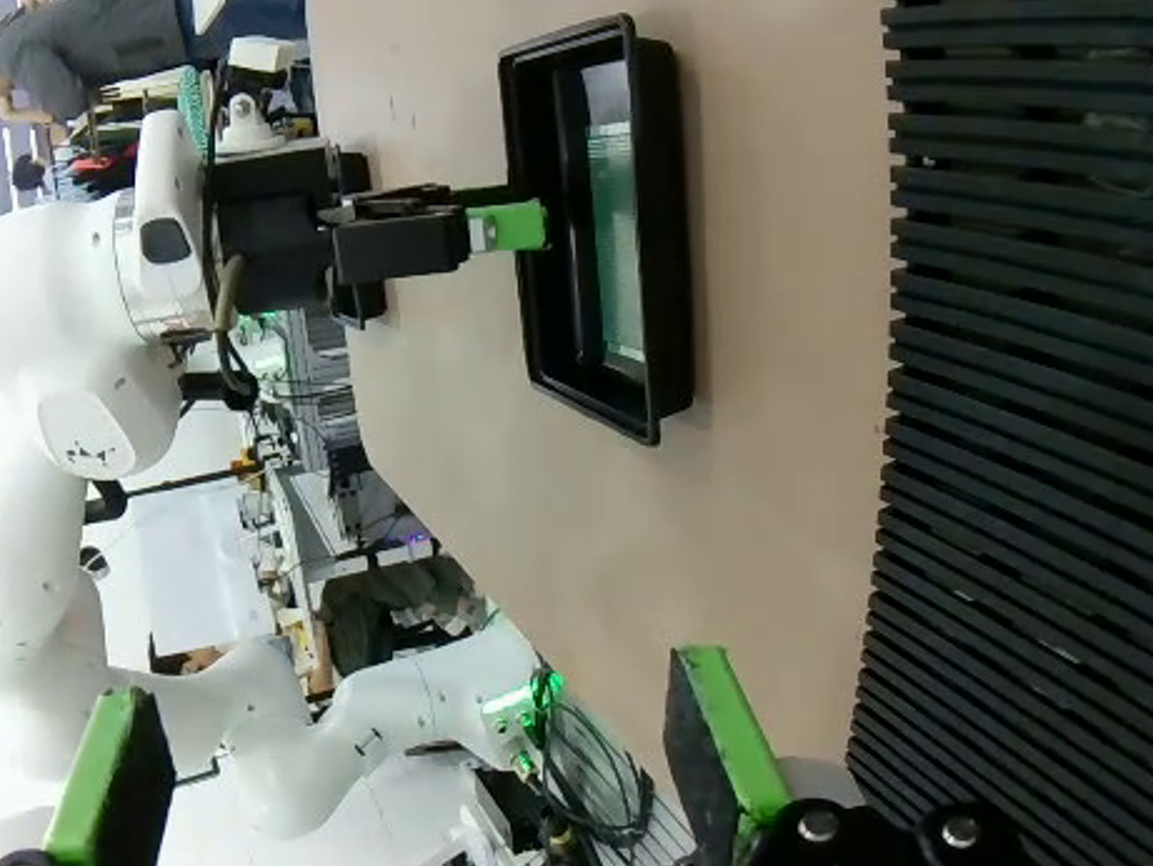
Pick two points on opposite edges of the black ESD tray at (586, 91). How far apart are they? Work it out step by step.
Actual size ≈ 19.3 cm
Opposite edges: (584, 23), (618, 430)
Size in pixels = √((618 − 584)² + (430 − 23)²) = 408 px
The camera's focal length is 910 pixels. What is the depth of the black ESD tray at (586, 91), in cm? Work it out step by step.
Depth = focal length × actual size / size in pixels = 910 × 19.3 / 408 = 43.0 cm
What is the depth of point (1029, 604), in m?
0.223
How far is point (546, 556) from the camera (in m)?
0.630
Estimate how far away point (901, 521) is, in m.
0.270
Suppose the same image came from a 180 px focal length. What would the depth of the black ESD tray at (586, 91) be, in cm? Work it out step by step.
Depth = focal length × actual size / size in pixels = 180 × 19.3 / 408 = 8.5 cm
